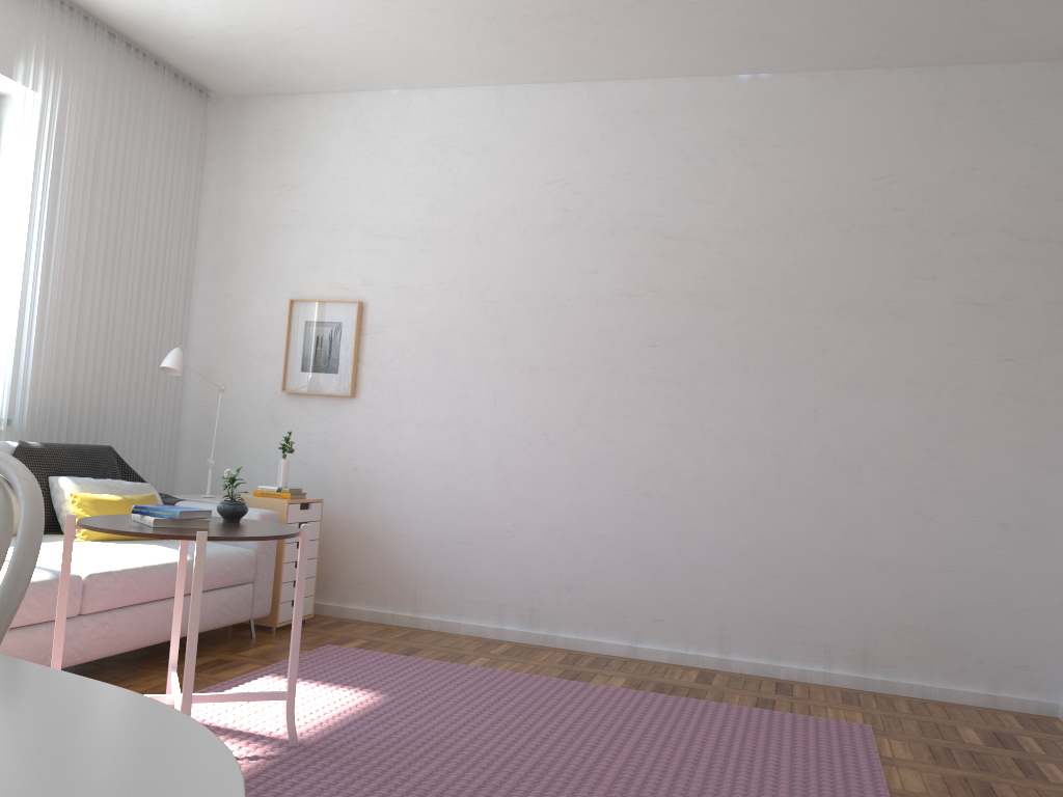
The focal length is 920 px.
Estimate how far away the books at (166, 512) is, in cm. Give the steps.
Endpoints: (131, 509), (211, 514)
True span ≈ 23.1 cm
Apparent span = √((211 − 131)² + (514 − 509)²) = 80 px
Depth = focal length × true span ÷ apparent span = 920 × 23.1 ÷ 80 = 265.6 cm
